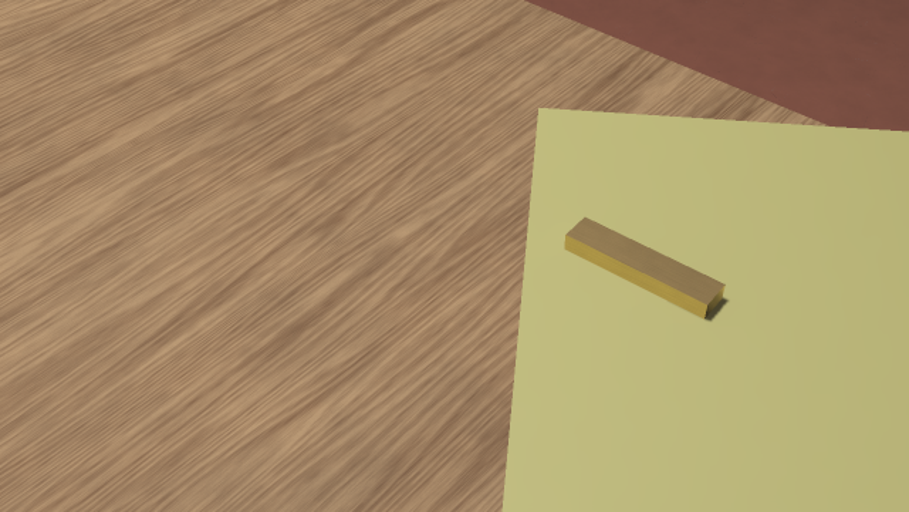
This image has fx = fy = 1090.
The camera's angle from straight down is 48 degrees.
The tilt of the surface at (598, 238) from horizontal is 0 degrees.
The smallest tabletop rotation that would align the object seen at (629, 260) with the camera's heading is 52 degrees.
